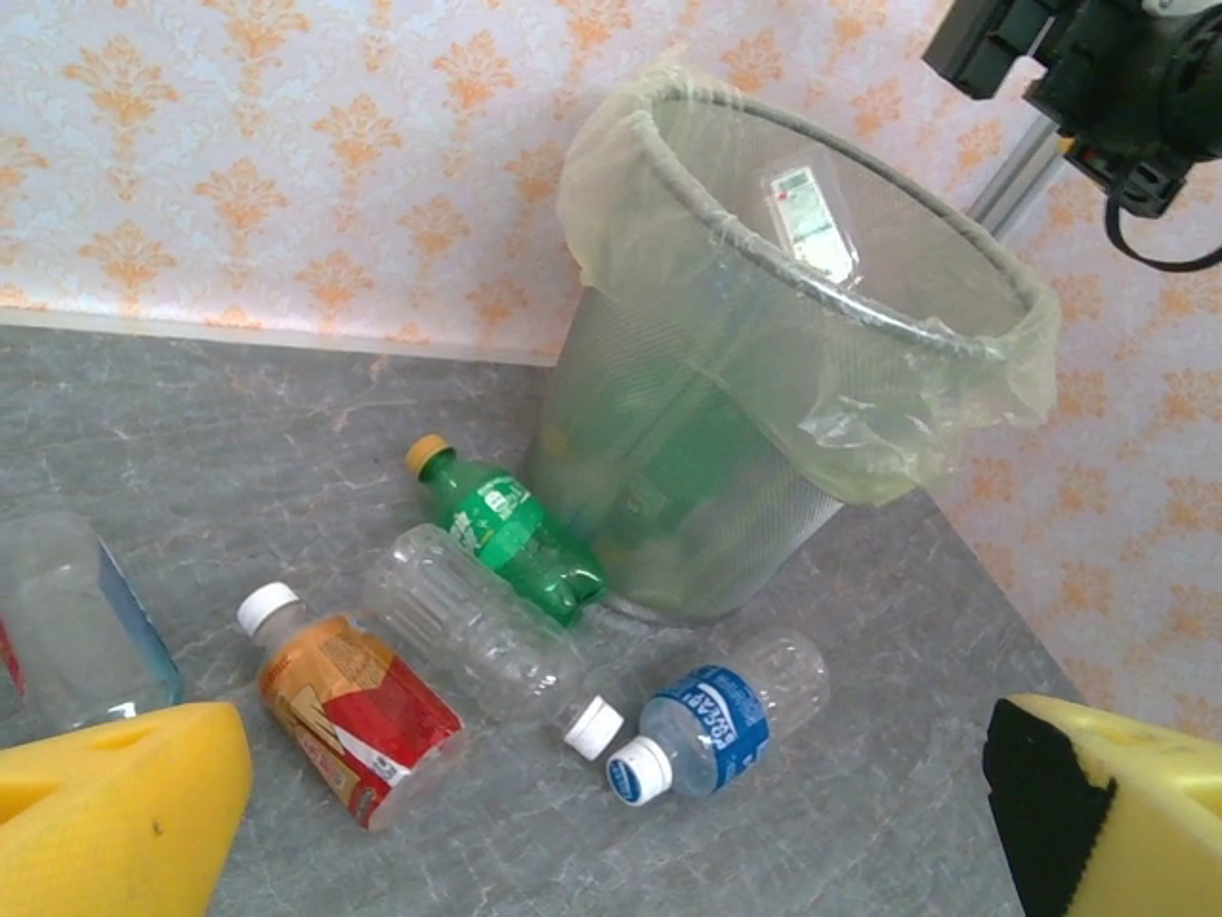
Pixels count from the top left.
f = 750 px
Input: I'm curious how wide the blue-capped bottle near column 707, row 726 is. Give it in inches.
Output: ~2.4in.
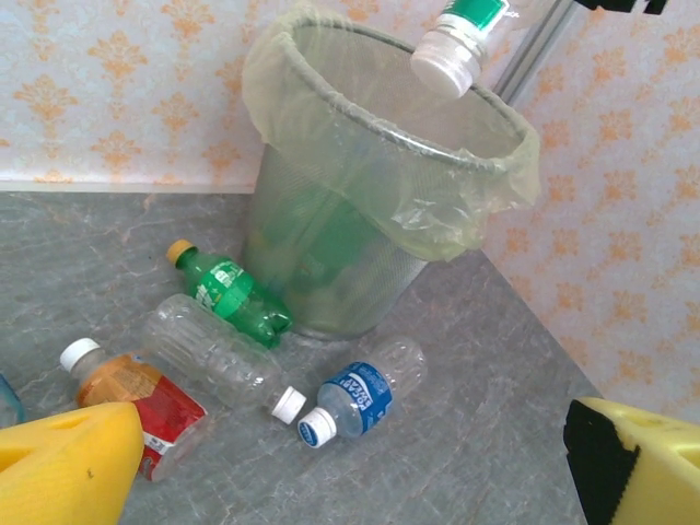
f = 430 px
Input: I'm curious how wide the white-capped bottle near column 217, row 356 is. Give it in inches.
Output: ~2.3in.
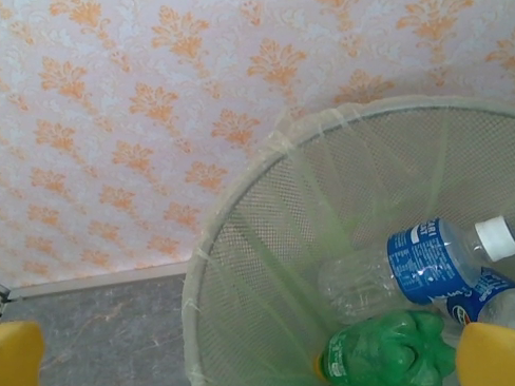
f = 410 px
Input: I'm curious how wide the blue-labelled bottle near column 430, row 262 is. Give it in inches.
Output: ~2.4in.
